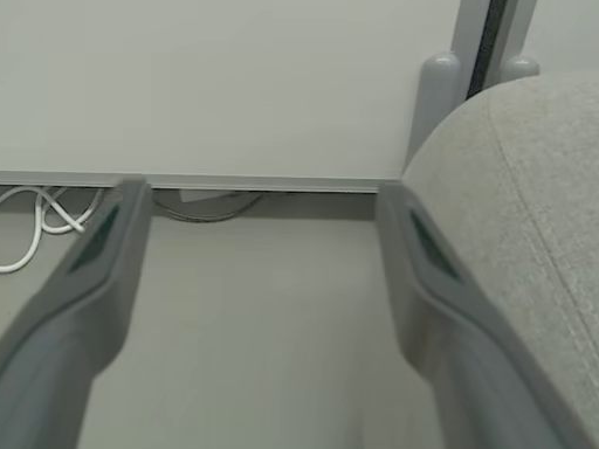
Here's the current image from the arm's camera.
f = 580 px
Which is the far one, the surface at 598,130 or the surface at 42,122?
The surface at 42,122
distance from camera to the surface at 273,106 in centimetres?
62.6cm
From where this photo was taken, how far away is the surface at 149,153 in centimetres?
65.9cm
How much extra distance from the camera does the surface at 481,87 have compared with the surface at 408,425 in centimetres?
35.5cm
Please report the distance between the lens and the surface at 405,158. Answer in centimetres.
67.9cm
